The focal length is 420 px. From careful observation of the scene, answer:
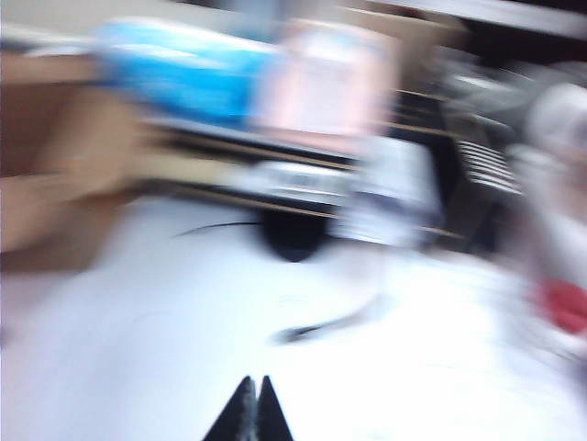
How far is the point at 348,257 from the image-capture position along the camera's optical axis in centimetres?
47.5

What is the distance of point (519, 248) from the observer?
0.527 meters

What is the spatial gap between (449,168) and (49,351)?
0.446 meters

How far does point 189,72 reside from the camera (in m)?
0.412

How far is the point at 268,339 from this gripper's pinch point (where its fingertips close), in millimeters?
293

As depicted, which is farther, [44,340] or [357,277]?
[357,277]

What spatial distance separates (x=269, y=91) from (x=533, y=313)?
1.041ft

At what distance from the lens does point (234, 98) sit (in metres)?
0.413

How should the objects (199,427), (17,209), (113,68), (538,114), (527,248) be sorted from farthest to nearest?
(538,114) → (527,248) → (113,68) → (199,427) → (17,209)

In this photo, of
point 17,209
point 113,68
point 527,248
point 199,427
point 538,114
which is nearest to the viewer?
point 17,209

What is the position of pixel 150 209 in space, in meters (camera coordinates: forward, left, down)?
(0.496, 0.175, -0.012)

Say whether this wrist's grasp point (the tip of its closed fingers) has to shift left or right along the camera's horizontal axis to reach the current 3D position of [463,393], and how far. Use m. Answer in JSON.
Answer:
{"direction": "right", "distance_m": 0.150}

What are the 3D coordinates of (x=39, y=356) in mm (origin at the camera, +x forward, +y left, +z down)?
(340, 210, 112)

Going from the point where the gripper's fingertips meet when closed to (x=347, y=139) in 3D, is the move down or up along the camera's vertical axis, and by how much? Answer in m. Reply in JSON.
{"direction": "up", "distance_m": 0.113}

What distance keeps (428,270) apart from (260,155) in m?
0.230

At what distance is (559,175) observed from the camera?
0.525 metres

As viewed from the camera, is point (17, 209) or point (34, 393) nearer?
point (17, 209)

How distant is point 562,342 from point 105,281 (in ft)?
1.374

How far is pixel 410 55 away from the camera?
0.546 m

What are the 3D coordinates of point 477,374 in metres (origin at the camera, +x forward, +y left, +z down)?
(0.376, -0.160, 0.139)

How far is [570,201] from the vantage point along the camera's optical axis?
489 mm

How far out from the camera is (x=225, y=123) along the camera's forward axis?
423 millimetres

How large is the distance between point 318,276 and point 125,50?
30.6 cm

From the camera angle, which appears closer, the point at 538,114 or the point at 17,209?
the point at 17,209

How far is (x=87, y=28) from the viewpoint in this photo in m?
0.603

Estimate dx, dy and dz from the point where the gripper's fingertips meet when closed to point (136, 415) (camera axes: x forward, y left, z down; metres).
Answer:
(0.218, 0.113, 0.110)

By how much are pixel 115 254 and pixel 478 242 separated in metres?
0.402
